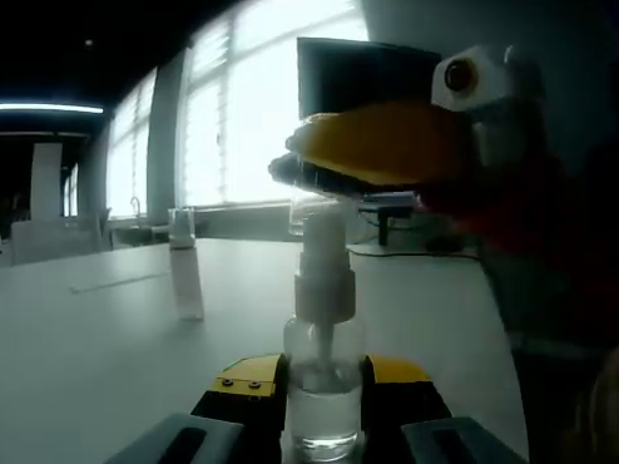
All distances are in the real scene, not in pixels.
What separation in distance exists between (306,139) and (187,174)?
7.777 ft

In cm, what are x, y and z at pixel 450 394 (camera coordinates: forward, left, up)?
(12.4, -8.6, -9.8)

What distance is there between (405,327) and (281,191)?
145.9 centimetres

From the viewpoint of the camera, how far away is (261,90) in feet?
5.403

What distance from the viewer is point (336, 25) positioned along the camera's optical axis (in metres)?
1.305

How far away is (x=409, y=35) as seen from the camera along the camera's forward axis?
1027 mm

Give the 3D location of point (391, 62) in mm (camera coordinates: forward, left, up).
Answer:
(870, -323, 678)

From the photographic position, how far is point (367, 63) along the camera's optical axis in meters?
0.866

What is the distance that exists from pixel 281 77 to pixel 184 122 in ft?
3.728

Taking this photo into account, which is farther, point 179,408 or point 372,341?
point 372,341

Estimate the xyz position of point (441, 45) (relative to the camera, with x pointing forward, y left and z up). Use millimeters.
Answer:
(910, -614, 880)

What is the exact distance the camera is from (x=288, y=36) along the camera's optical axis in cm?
149.9

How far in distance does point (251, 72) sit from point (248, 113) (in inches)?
13.82

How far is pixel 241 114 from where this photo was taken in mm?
1757

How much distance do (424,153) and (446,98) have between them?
121 millimetres

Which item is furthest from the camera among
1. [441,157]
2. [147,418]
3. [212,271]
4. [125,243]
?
[125,243]

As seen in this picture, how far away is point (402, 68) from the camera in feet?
2.878

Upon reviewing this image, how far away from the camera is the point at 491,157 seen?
0.086 metres

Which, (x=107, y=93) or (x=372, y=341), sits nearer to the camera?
(x=372, y=341)

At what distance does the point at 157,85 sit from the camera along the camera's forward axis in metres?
2.444

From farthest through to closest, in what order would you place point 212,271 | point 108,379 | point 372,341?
point 212,271, point 372,341, point 108,379

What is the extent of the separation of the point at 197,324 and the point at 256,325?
0.216 feet
